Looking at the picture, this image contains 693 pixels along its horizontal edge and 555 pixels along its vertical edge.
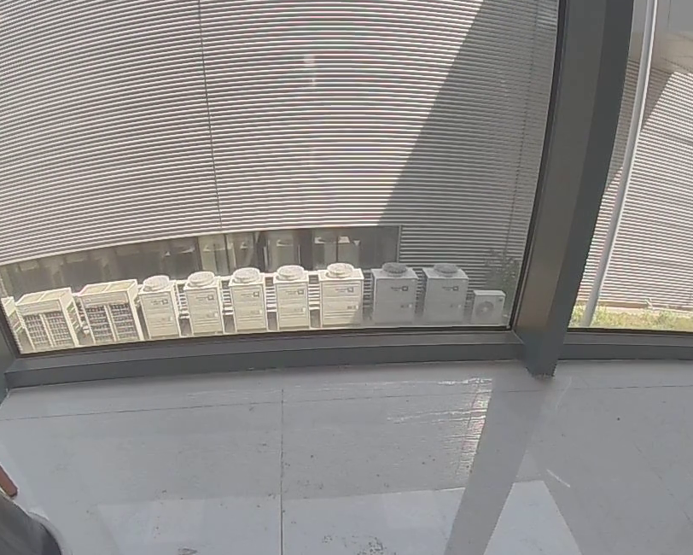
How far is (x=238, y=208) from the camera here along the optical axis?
105.8cm

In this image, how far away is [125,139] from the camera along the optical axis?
0.974 meters

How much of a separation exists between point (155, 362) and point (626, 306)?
4.450 ft

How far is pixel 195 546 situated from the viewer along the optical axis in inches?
23.67

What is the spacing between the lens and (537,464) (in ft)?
2.611

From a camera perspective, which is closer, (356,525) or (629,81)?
(356,525)

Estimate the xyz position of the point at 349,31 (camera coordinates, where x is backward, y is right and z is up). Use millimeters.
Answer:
(-956, 10, 535)

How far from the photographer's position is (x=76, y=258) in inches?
40.91

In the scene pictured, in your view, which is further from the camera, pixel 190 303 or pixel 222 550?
pixel 190 303

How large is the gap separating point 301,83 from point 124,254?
0.575 metres

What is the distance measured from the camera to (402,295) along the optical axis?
46.14 inches

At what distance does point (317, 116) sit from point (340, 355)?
22.15 inches

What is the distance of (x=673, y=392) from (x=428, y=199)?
33.71 inches

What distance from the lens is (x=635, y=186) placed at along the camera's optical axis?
111.7 cm

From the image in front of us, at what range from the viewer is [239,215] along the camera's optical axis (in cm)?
106.2

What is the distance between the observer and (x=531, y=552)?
0.600 meters

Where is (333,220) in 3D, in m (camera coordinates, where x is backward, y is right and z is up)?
(-1.092, -0.031, 0.136)

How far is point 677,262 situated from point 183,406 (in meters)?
1.452

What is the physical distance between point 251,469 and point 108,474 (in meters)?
0.299

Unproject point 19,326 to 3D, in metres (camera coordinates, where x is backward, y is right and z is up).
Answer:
(-1.067, -0.912, -0.077)
